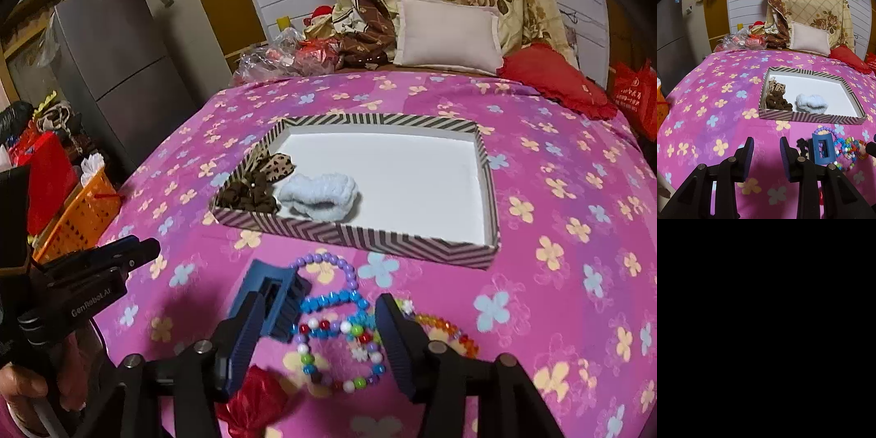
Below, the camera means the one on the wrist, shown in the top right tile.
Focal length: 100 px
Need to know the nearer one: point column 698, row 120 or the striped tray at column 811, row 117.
the striped tray at column 811, row 117
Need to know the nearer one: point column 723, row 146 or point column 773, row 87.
point column 723, row 146
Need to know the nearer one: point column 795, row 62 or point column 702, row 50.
point column 795, row 62
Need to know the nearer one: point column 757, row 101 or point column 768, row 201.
point column 768, row 201
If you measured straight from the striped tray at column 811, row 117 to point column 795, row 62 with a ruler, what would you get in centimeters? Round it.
roughly 39cm
